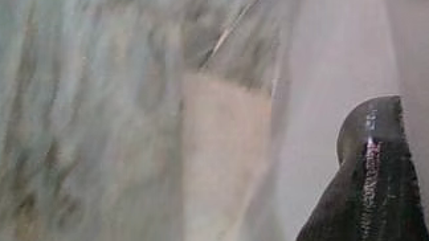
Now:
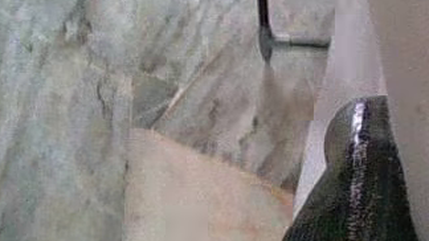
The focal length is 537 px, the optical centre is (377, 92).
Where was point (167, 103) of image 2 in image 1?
[213, 47]
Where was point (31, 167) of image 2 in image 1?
[96, 110]
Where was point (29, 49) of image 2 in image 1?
[85, 7]
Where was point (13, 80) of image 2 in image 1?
[74, 34]
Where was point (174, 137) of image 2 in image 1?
[221, 76]
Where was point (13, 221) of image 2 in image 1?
[87, 156]
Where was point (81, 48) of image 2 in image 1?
[131, 2]
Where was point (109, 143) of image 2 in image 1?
[163, 85]
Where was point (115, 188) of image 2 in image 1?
[173, 124]
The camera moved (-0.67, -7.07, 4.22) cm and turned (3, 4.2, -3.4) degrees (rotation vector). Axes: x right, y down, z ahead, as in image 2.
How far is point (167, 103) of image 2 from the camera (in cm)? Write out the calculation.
Match in image 1: (213, 47)
Lens distortion: small
Corrected for the turn = (213, 47) rotated by (-3, -4.2, 3.4) degrees = (172, 63)
Shift in y = 63 − 103 = -40 px
Pixels from centre = 63 − 92 = -29 px
Depth = (focal length × move down − pixels from centre × move ahead) ÷ shift = (537 × (-7.07) − (-29) × 4.22) ÷ (-40) = (-3796.59 − (-122.38)) ÷ (-40) = -3674.21 ÷ (-40) = 91.9 cm
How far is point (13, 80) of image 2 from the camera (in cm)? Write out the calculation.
Match in image 1: (74, 34)
Lens distortion: small
Corrected for the turn = (74, 34) rotated by (-3, -4.2, 3.4) degrees = (25, 41)
Shift in y = 41 − 80 = -39 px
Pixels from centre = 41 − 92 = -51 px
Depth = (focal length × move down − pixels from centre × move ahead) ÷ shift = (537 × (-7.07) − (-51) × 4.22) ÷ (-39) = (-3796.59 − (-215.22)) ÷ (-39) = -3581.37 ÷ (-39) = 91.8 cm
